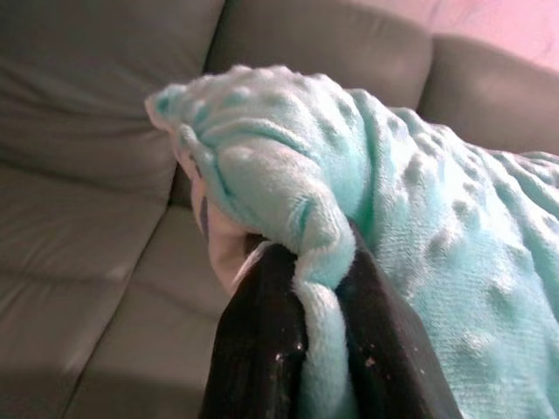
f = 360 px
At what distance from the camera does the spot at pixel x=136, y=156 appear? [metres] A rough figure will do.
around 0.88 m
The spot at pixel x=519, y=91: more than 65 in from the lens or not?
no
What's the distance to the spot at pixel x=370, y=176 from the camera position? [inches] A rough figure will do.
around 4 in
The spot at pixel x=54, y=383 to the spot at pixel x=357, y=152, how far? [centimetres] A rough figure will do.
around 51 cm
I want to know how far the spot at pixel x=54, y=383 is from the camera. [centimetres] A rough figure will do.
around 44 cm
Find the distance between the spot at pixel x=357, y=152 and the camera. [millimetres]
around 112 mm
